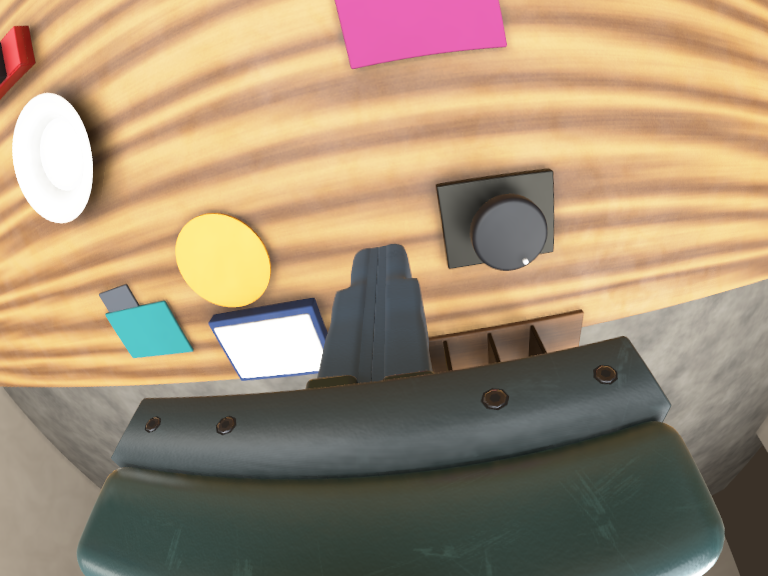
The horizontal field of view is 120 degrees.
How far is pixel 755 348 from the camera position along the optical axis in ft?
4.833

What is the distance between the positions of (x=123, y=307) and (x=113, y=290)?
2.7cm

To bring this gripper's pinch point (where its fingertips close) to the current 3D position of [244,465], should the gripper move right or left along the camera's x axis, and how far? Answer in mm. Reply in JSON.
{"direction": "left", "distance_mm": 24}

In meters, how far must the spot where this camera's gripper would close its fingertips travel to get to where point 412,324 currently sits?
0.057

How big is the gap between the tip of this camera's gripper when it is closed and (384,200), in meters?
0.186

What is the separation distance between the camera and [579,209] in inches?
12.71

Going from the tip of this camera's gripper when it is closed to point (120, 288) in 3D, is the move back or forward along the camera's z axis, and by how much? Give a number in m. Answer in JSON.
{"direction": "forward", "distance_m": 0.221}

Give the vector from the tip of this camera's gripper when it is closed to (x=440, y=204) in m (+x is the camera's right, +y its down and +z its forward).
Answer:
(0.050, -0.065, 0.163)

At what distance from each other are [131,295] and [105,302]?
0.055 m

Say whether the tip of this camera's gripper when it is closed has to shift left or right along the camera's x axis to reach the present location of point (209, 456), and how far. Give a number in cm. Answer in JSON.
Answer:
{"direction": "left", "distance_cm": 3.2}

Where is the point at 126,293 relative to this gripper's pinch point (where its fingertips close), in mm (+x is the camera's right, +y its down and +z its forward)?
(-319, 16, 225)

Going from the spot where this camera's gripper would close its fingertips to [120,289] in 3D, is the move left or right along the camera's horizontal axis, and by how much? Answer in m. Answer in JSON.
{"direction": "left", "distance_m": 0.327}

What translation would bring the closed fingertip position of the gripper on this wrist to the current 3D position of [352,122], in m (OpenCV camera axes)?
(-0.026, -0.131, 0.135)

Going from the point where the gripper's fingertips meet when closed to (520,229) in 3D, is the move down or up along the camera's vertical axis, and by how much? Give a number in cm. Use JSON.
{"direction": "up", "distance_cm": 4.0}

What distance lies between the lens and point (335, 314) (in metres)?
0.112

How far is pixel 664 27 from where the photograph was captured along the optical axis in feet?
0.701

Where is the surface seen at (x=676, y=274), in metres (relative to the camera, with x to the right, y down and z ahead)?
(0.368, -0.017, 0.359)

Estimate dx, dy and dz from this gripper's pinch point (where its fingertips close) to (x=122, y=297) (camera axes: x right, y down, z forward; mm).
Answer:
(-329, 21, 228)

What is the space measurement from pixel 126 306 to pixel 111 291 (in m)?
0.028

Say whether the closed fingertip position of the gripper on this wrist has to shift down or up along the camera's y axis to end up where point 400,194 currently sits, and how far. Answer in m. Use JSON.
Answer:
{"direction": "up", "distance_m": 0.075}
